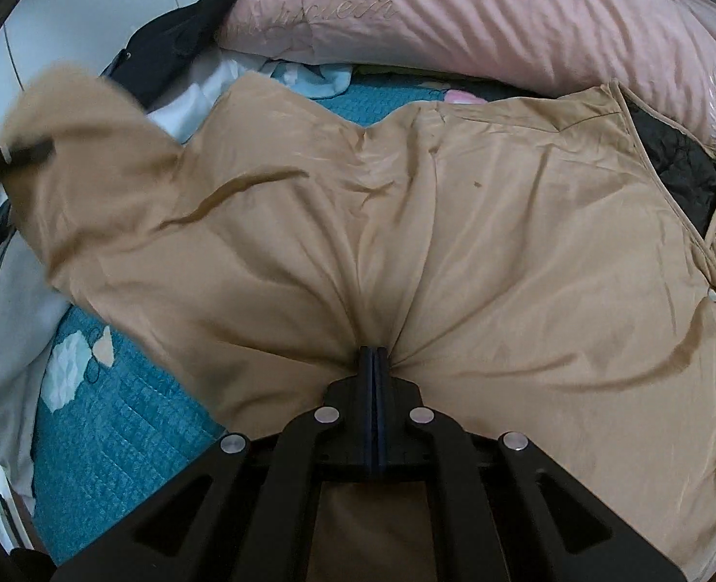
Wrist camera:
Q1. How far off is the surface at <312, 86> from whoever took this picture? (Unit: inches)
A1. 11in

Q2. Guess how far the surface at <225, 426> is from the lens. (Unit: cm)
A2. 11cm

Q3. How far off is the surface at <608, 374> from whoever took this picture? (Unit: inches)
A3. 3in

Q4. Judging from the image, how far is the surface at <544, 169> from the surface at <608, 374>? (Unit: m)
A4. 0.11m

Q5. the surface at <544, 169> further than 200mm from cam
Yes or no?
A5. no

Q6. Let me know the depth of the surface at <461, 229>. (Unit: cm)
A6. 13cm

